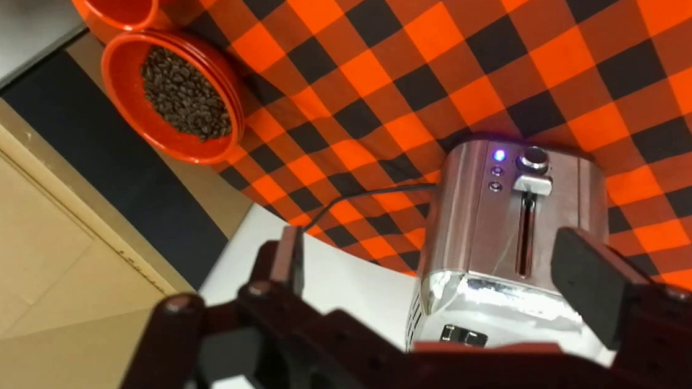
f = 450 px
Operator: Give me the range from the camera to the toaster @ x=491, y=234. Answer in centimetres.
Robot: Estimated at 36.7 centimetres.
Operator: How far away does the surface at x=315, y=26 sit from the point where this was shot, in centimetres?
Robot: About 42.5 centimetres.
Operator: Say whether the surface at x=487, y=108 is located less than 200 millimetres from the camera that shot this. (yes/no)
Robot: no
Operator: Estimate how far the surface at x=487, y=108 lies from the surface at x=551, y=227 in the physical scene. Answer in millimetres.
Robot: Close to 128 millimetres.
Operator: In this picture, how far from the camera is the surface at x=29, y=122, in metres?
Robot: I'd estimate 0.734 metres.
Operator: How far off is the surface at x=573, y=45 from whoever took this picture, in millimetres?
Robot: Its depth is about 365 millimetres.
